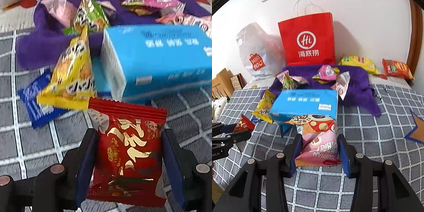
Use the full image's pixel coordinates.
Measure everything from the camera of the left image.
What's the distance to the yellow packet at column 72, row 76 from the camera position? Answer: around 7.1 inches
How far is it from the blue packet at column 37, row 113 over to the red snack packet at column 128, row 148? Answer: around 5.2 inches
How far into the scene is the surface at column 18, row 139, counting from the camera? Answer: around 7.5 inches
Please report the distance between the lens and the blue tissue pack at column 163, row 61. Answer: around 7.5 inches
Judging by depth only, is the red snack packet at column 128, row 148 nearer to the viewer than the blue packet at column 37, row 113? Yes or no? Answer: yes
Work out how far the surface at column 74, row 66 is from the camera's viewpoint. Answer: around 6.9 inches
